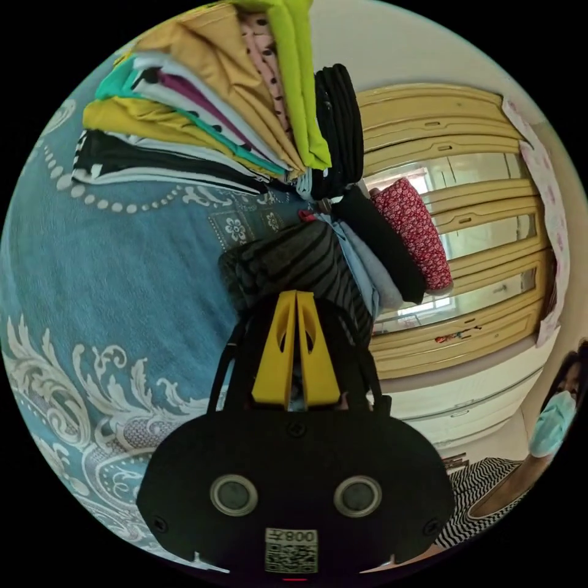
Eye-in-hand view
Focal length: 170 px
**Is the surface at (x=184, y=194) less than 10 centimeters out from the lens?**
No

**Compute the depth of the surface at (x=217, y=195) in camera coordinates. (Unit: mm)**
~206 millimeters

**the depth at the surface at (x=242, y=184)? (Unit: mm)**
~238 millimeters

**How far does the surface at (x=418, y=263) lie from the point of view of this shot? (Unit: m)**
~0.443 meters

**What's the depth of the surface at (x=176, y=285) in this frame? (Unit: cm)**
~13.9 centimeters

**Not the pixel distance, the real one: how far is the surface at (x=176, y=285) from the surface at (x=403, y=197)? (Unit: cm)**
~56.1 centimeters

